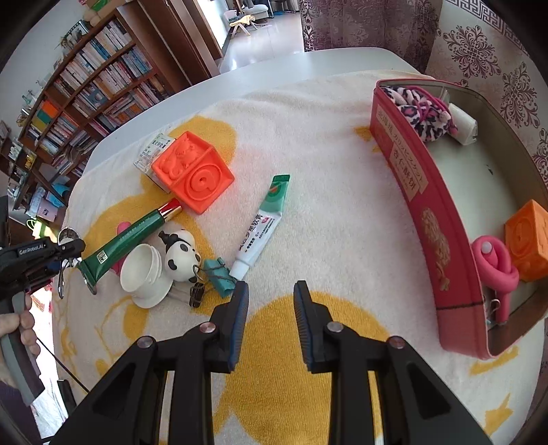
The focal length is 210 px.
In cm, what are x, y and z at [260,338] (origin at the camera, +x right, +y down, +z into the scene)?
(-0.7, 8.0, 14.5)

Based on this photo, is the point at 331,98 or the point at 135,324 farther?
the point at 331,98

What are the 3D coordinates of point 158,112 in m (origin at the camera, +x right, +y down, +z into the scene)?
(-0.231, -0.251, 0.338)

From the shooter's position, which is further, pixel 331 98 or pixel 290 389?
pixel 331 98

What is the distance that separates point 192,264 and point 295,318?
0.091 m

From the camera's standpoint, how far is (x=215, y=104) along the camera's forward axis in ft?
0.883

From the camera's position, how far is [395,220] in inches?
5.96

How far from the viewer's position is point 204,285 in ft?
0.543

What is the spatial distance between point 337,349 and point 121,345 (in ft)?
0.768

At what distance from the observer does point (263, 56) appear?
1627 millimetres

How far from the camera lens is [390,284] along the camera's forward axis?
5.35 inches

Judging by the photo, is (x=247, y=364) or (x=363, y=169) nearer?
(x=247, y=364)

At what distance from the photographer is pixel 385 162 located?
171 mm

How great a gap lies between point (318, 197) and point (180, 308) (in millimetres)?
158

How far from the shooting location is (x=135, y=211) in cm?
23.1

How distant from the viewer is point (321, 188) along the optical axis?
0.178 meters

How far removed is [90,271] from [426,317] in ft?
0.967

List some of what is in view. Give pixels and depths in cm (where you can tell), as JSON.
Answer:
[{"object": "small teal binder clip", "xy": [219, 274], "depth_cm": 15.9}, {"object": "orange embossed cube", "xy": [530, 236]}, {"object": "pink leopard-print fabric pouch", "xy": [421, 109], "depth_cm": 13.1}, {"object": "orange-red embossed cube", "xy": [192, 170], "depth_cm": 16.3}, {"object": "white wrapped packet", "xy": [462, 123]}, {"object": "white suction cup", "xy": [144, 270], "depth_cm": 16.6}]
